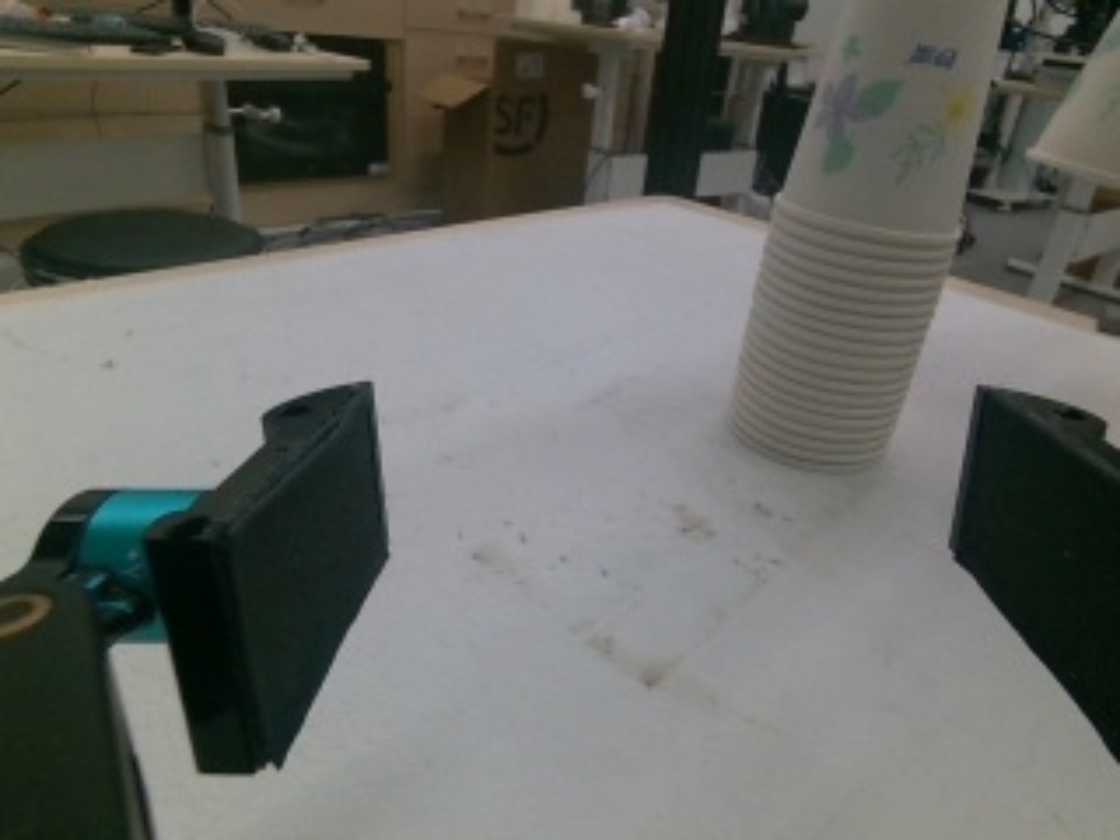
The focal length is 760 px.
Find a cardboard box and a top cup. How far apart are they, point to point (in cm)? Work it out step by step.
Cardboard box: at (516, 113), depth ~ 251.4 cm
Top cup: at (883, 159), depth ~ 26.2 cm
Gap across the image ~ 100.0 cm
Depth gap = 251.4 - 26.2 = 225.2 cm
Straight-line distance = sqrt(gap across the image**2 + depth gap**2) = sqrt(100.0**2 + 225.2**2) = 246.4 cm
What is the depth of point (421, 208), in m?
2.874
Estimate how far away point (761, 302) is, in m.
0.309
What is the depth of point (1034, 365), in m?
0.457
